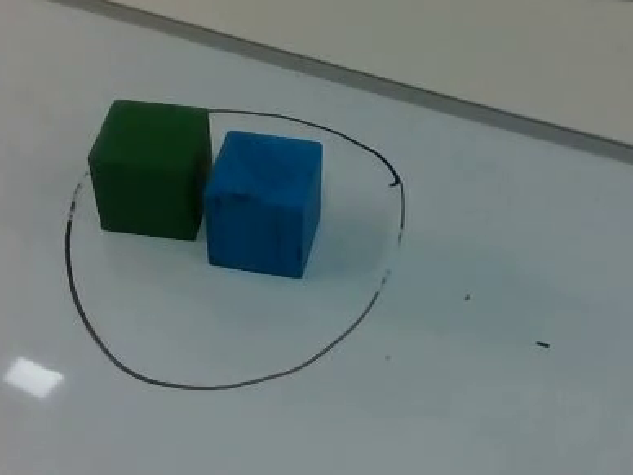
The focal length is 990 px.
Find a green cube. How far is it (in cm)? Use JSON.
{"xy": [152, 152], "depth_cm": 48.4}
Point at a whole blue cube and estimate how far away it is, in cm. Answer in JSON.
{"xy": [265, 182], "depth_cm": 47.2}
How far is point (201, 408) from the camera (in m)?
0.447
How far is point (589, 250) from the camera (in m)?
0.525
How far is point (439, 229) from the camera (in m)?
0.530
